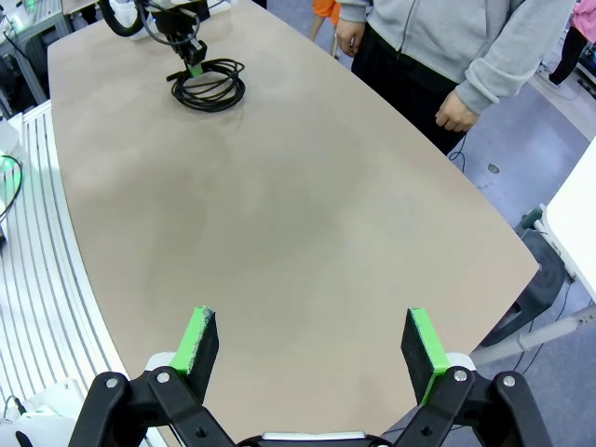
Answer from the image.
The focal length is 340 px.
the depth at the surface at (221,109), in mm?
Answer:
556 millimetres.
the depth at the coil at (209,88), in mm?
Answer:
587 millimetres.
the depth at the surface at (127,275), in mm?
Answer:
408 millimetres.
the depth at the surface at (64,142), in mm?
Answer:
512 millimetres.
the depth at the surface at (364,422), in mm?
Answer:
348 millimetres.
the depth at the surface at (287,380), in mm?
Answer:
367 millimetres.
